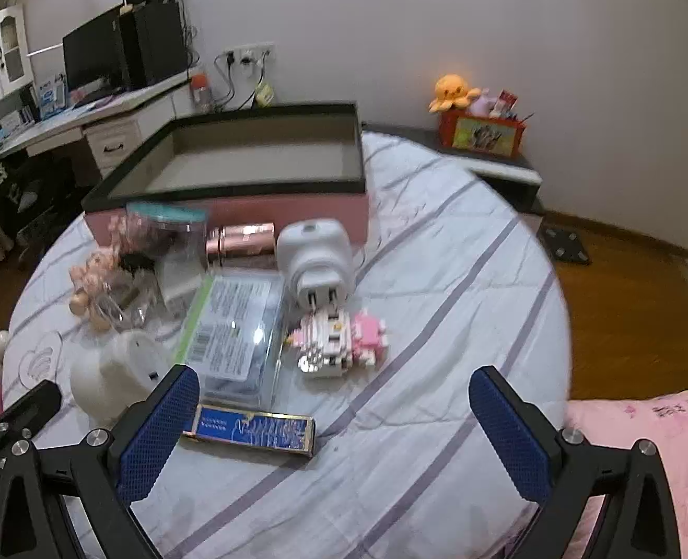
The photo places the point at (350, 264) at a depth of 21 centimeters.
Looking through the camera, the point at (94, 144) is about 91 centimeters away.
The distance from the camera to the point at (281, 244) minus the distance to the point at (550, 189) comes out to -117 centimeters.
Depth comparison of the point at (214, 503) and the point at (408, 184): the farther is the point at (408, 184).
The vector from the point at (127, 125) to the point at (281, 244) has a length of 111 centimeters.
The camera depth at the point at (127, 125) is 86 centimeters.
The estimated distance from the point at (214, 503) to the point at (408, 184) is 33 centimeters.
